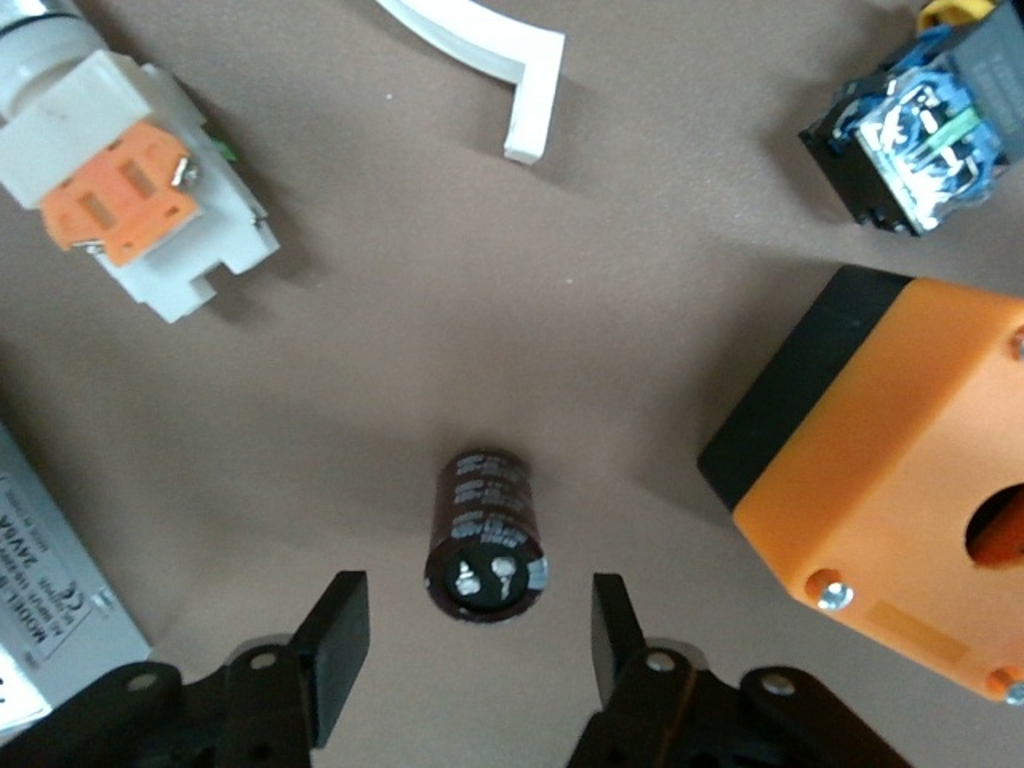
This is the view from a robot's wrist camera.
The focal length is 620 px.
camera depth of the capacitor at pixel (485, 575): 15.1 cm
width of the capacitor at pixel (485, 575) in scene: 2.6 cm
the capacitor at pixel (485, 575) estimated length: 4.9 cm
